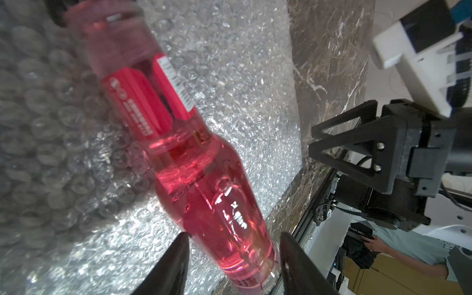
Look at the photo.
Quick one: in the hand's frame, is the bubble wrap sheet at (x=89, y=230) up or down from the tool line, and how far? [centimeters] -> Up 0.7 centimeters
How far do I shift left or right to line up with the bubble wrap sheet? [centimeters] -> Left 8.1 centimeters
